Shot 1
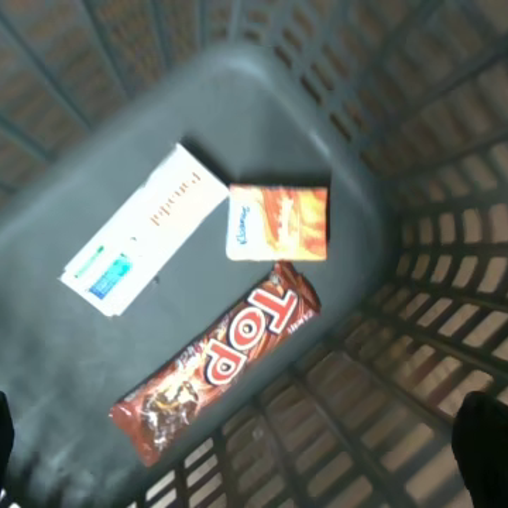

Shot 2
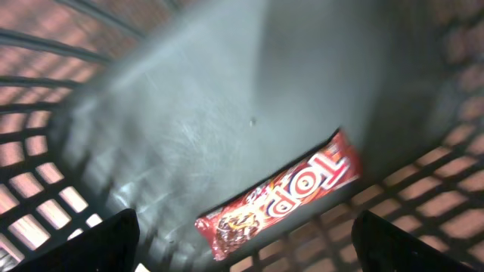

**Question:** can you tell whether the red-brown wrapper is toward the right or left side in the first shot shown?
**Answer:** left

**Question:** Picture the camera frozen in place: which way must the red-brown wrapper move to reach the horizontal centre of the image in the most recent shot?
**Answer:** left

